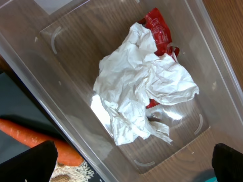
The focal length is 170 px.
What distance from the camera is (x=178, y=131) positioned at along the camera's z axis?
0.947 feet

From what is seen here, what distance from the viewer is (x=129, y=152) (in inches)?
11.22

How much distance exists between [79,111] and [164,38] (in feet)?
0.549

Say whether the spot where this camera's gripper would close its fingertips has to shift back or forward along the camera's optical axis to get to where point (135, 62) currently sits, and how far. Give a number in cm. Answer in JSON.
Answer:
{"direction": "forward", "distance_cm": 12.1}

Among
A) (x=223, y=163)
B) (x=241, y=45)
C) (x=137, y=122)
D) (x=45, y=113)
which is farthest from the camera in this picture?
(x=241, y=45)

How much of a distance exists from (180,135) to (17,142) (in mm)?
265

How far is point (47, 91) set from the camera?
254mm

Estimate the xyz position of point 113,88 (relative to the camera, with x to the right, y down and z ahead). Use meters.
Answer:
(-0.011, -0.003, 0.225)

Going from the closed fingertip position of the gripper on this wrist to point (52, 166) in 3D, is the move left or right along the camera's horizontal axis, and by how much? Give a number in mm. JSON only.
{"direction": "left", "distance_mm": 46}

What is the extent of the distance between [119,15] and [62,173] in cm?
25.9

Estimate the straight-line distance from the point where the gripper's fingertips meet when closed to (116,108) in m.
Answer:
0.138

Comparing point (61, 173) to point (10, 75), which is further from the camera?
point (61, 173)

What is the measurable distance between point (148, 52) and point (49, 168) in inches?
6.47

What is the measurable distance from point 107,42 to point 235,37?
0.735ft

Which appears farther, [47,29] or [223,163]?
[47,29]

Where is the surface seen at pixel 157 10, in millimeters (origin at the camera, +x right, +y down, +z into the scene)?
(48, -107, 214)

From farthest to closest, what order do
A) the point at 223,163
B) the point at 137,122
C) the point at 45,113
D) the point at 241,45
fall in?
the point at 241,45 → the point at 45,113 → the point at 137,122 → the point at 223,163

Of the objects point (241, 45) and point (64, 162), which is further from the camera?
point (241, 45)

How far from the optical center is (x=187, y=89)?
0.760ft

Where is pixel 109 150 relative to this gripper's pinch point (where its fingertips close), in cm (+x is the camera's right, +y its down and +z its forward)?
(-2.8, 6.8, 18.6)

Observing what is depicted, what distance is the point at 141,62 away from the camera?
21.6cm

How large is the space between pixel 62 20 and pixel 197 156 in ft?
1.079

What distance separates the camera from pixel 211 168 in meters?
0.312

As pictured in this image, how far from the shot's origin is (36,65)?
9.68 inches

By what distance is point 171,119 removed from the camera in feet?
0.927

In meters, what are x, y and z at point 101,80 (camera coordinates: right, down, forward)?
(-0.027, -0.014, 0.228)

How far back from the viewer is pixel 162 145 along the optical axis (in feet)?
0.952
